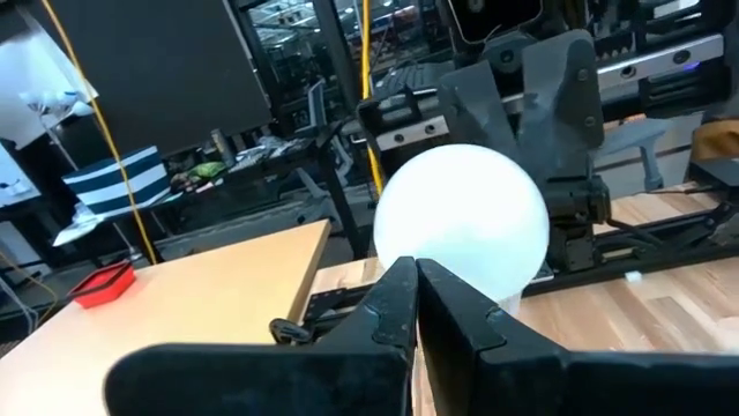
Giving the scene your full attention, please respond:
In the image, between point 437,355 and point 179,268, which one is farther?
point 179,268

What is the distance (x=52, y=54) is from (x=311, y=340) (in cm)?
373.4

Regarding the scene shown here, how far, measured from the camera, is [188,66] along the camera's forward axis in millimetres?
2964

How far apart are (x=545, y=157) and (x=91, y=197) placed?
2209 millimetres

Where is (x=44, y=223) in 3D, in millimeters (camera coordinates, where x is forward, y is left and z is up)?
(3222, 2863, -104)

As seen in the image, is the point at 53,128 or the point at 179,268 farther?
the point at 53,128

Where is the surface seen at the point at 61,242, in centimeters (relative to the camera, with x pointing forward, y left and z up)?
(188.9, 159.0, -15.5)

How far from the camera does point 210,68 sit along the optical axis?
297.6 centimetres

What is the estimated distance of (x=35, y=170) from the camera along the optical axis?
3003mm

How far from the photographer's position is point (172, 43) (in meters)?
2.90

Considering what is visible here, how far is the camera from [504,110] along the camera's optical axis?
0.546ft

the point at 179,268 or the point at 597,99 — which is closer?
the point at 597,99

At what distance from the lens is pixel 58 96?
10.015 feet

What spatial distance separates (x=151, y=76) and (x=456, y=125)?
3499 millimetres

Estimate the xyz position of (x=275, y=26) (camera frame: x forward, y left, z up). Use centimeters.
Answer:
(305.4, 80.2, 152.5)

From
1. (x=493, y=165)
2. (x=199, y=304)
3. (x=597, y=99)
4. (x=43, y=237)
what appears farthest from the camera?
(x=43, y=237)

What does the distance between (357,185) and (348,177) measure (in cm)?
9.9

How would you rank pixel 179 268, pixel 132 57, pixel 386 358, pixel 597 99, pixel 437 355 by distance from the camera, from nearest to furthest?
pixel 386 358 < pixel 437 355 < pixel 597 99 < pixel 179 268 < pixel 132 57

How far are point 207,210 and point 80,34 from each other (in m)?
1.64

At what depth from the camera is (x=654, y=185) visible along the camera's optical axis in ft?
3.62

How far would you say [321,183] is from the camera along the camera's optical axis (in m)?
2.45

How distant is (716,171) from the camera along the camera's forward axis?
51.2 cm

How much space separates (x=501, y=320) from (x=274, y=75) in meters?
3.46
